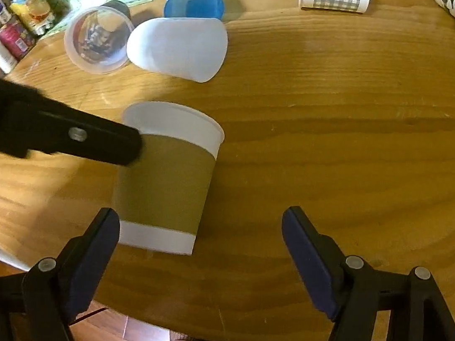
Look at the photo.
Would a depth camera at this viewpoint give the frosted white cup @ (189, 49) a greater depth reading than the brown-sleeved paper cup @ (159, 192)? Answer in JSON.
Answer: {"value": "yes"}
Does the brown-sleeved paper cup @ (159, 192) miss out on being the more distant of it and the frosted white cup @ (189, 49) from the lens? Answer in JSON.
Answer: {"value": "yes"}
